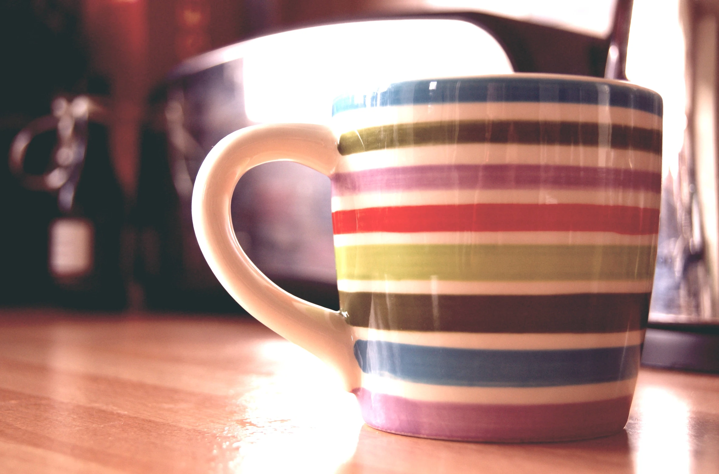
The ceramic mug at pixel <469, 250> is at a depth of 31 cm.
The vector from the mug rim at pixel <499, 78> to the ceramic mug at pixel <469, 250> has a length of 5 cm.
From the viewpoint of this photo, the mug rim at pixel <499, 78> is 31 cm away.
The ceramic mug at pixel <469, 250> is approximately 13 cm in width.
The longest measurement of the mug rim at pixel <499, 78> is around 9 cm.
